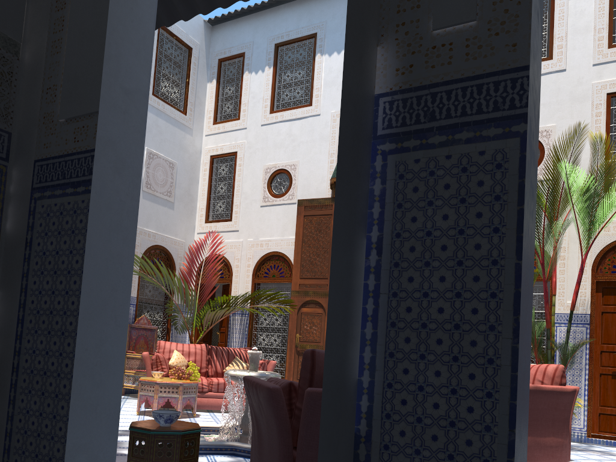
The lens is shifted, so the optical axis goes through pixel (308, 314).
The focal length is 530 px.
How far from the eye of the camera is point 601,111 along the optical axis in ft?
16.6

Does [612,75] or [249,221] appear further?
[249,221]

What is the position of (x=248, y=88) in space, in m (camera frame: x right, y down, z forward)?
(-0.82, -3.08, 7.20)

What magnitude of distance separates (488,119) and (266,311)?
28.3 ft

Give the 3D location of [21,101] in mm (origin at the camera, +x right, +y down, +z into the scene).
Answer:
(-926, -689, 1705)

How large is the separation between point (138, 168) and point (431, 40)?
0.78 m

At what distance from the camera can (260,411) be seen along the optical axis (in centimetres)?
203

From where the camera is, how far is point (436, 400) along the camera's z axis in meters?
0.95

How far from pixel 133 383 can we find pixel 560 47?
229 inches

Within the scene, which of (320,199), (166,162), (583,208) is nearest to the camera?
(583,208)

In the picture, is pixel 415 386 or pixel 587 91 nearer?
pixel 415 386

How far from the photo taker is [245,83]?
7237mm

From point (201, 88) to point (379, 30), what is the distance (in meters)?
7.11

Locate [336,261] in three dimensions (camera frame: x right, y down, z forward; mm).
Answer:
(51, -94, 938)

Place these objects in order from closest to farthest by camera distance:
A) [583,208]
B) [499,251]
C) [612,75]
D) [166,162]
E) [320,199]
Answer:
[499,251], [583,208], [612,75], [320,199], [166,162]

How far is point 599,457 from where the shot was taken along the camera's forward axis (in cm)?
407

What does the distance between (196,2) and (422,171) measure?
6.00ft

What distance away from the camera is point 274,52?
705cm

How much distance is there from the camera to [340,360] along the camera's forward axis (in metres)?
0.96

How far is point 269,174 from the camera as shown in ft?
22.6

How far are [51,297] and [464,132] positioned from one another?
3.93 feet

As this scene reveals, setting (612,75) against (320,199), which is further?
(320,199)

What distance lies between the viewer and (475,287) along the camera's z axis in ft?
3.08
